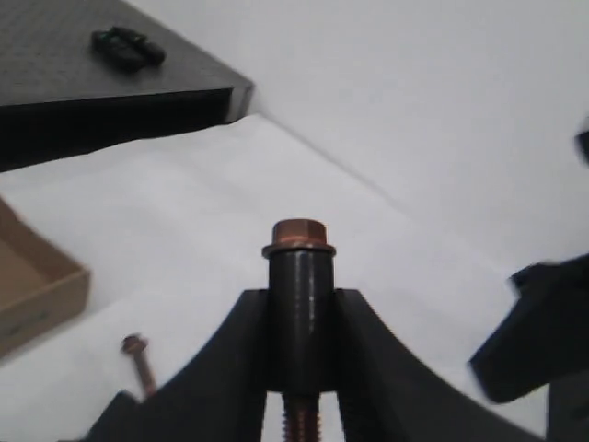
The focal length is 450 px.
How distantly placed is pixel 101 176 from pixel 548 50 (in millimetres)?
571

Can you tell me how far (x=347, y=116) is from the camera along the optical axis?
2.483 feet

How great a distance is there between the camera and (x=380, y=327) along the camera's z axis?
0.094 m

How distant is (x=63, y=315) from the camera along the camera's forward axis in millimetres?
360

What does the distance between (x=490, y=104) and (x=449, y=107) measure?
5.6cm

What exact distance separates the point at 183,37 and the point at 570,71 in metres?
0.667

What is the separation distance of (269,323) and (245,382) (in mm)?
32

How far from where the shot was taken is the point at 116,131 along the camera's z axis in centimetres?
62.9

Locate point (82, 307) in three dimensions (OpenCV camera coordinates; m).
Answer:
(-0.173, 0.086, 0.374)

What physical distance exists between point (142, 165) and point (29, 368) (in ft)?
0.994

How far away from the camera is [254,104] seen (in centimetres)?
85.6

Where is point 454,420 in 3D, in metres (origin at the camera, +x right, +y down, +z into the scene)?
(0.022, 0.030, 0.063)

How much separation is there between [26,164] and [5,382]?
29.7 cm

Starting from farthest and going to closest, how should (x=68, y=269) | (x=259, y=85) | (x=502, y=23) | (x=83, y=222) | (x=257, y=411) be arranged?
(x=259, y=85) → (x=502, y=23) → (x=83, y=222) → (x=68, y=269) → (x=257, y=411)

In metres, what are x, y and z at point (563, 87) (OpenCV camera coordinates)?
(0.342, -0.144, 0.585)

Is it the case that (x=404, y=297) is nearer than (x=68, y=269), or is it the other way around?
(x=68, y=269)

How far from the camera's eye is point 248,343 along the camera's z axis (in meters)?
0.088

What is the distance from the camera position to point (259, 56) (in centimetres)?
81.9

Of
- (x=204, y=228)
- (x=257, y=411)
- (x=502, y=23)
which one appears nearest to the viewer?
(x=257, y=411)

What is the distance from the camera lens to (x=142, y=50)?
0.711 meters

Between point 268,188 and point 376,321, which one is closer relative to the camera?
point 376,321

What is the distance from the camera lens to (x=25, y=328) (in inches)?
13.09

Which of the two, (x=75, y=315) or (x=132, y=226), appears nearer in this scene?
(x=75, y=315)
